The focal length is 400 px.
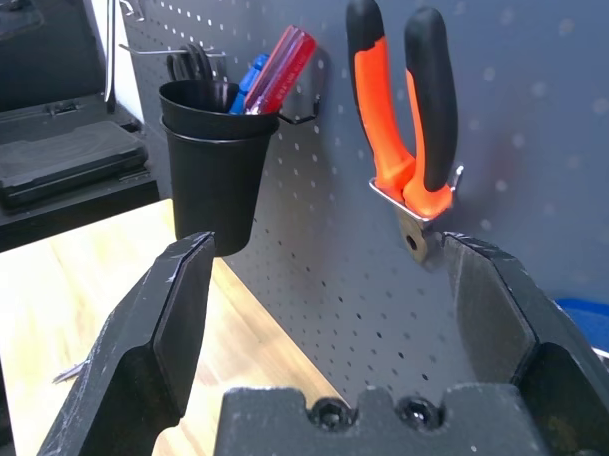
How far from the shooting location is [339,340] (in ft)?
1.226

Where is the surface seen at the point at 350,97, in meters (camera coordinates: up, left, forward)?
(0.086, -0.030, 0.258)

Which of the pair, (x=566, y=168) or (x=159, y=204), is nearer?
(x=566, y=168)

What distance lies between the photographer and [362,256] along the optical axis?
305mm

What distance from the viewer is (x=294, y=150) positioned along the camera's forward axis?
0.334m

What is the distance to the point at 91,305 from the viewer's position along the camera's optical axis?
0.508 metres

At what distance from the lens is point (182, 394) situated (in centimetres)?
9.0

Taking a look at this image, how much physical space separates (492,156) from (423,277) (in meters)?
0.095

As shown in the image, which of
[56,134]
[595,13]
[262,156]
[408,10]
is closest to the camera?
[595,13]

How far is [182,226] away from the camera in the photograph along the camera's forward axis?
0.295 meters

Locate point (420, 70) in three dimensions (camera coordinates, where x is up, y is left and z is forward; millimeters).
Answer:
(58, -43, 144)

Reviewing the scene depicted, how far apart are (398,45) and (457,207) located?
9.5 centimetres

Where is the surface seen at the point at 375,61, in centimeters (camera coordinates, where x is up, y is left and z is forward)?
(7.3, -3.1, 17.0)

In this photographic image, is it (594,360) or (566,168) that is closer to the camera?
(594,360)

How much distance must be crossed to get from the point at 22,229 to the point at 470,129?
93.4 cm

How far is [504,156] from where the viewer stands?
189 millimetres

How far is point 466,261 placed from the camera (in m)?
0.110

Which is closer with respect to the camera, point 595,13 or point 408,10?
point 595,13

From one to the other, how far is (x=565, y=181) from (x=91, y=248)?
61.5 centimetres

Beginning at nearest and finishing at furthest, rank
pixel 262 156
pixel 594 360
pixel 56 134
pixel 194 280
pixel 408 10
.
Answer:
pixel 594 360 < pixel 194 280 < pixel 408 10 < pixel 262 156 < pixel 56 134

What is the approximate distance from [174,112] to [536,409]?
0.763 feet

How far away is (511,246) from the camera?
0.661 ft

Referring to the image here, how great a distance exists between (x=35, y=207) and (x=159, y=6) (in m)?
0.619
